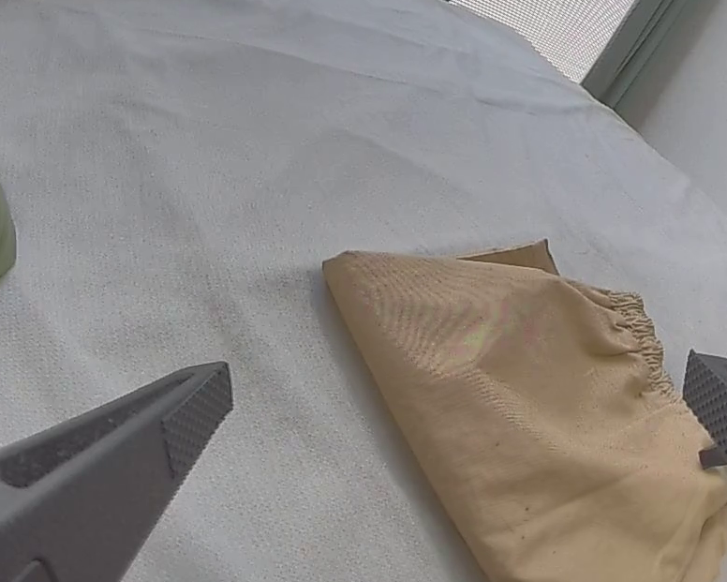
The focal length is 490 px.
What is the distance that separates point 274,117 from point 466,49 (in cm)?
67.2

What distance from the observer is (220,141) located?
0.341 metres

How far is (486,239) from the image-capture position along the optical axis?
0.410m

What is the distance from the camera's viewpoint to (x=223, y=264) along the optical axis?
274 mm

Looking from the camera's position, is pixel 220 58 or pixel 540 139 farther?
pixel 540 139

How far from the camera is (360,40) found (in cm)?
62.6

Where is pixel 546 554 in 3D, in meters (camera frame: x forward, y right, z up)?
(0.201, 0.073, -0.119)

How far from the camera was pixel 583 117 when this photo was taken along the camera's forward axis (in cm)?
92.8

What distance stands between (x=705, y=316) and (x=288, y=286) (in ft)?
1.550

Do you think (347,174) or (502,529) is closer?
(502,529)

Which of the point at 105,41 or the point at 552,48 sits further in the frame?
the point at 552,48

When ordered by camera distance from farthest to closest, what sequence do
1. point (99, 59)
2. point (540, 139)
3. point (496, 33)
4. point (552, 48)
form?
point (552, 48) > point (496, 33) > point (540, 139) > point (99, 59)

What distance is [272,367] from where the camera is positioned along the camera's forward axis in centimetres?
24.9

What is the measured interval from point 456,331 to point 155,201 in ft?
0.613

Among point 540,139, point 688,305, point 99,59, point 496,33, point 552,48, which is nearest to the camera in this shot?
point 99,59

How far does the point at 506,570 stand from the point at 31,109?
354 mm

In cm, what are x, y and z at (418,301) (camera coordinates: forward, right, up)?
(26.8, 2.9, -0.6)

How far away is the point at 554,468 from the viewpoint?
0.733ft

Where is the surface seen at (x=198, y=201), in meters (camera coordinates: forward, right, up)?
(0.295, -0.102, 0.051)

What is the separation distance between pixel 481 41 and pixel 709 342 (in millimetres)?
867

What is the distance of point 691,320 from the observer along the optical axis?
46.3 centimetres

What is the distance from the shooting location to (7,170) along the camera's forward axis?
238mm

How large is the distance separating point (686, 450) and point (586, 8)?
1859mm
